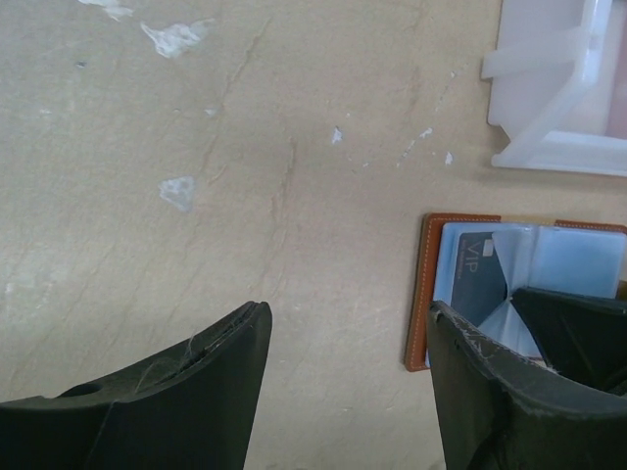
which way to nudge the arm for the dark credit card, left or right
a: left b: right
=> b
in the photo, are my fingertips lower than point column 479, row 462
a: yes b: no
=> b
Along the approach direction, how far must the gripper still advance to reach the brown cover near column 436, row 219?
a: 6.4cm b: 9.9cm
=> b
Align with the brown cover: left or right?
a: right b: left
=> a
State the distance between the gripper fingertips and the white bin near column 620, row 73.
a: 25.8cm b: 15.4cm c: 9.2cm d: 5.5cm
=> a
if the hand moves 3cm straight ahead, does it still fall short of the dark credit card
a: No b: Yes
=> b
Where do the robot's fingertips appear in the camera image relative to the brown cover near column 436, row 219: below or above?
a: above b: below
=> b
